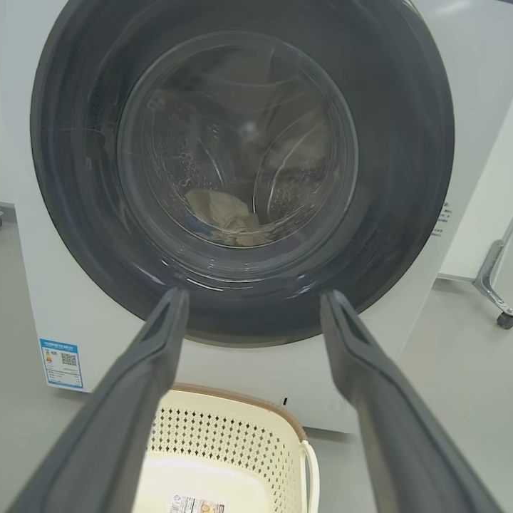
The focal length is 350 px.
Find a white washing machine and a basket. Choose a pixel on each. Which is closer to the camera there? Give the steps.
White washing machine: at (251, 136), depth ≈ 44.6 cm
Basket: at (229, 451), depth ≈ 55.6 cm
Compare the depths: 44.6 < 55.6
Answer: white washing machine
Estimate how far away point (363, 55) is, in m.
0.350
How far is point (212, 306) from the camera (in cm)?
48.5
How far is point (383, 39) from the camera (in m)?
0.337
